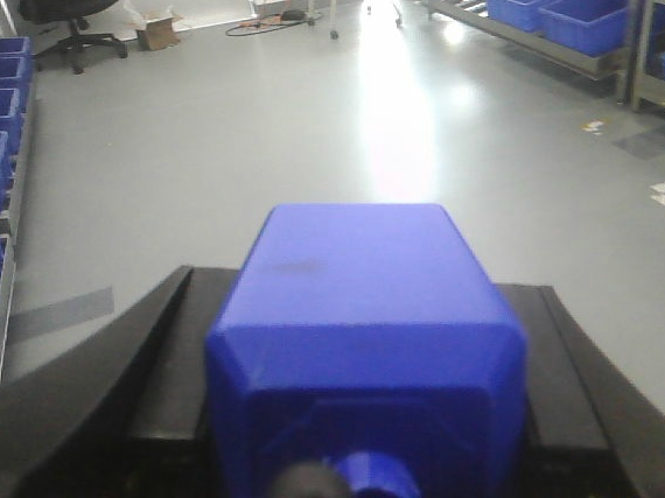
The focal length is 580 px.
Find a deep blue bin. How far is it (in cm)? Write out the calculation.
Location: (366, 345)
Edge pixels: (207, 351), (524, 351)
Span in the image = 524 - 207 = 317 px
Actual span ≈ 3.9 cm
Depth = focal length × actual span / span in the image = 580 × 3.9 / 317 = 7.1 cm
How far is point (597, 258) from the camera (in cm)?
170.6
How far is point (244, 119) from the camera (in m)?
2.832
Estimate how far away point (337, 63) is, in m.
3.407
